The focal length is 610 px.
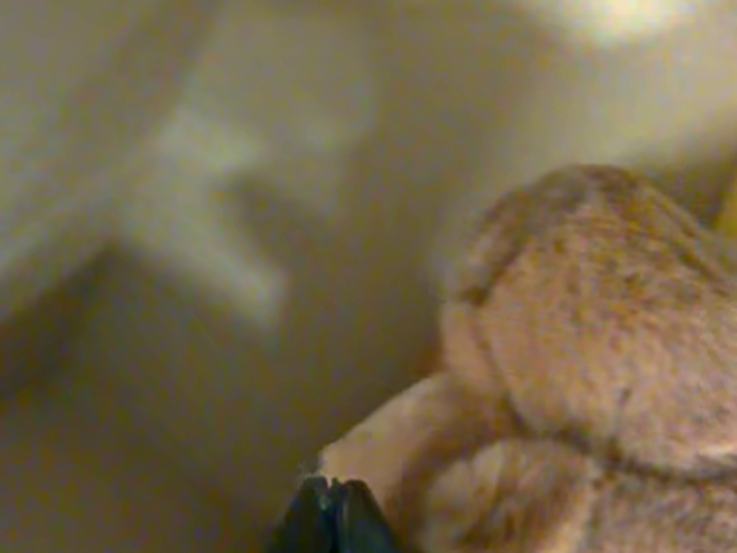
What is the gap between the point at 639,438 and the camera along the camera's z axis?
8.6 cm

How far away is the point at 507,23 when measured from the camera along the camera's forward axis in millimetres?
143

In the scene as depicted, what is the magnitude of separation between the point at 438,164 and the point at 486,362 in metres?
0.066

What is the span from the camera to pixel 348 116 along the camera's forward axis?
153 millimetres

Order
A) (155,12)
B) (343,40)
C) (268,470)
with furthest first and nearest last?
(268,470)
(343,40)
(155,12)

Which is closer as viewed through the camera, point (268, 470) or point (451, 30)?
point (451, 30)

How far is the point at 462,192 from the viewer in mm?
151

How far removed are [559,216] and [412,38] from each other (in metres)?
0.071

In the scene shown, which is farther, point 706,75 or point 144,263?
point 144,263

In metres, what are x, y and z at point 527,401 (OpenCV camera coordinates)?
(0.024, 0.019, 0.094)

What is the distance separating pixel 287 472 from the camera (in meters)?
0.172

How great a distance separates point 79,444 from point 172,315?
0.144 ft

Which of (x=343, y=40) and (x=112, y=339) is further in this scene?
(x=112, y=339)

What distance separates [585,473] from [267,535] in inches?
4.72

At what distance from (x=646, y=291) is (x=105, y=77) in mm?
111

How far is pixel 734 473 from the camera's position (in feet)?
0.277

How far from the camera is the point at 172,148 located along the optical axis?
0.162 metres

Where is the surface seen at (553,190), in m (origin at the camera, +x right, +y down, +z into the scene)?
(0.031, -0.014, 0.104)

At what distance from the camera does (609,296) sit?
0.299ft

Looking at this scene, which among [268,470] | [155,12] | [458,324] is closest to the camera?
[458,324]

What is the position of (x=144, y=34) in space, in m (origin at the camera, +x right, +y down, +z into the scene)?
(-0.049, -0.053, 0.129)

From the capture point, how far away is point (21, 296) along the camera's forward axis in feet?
0.458

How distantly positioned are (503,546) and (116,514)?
10.9 cm
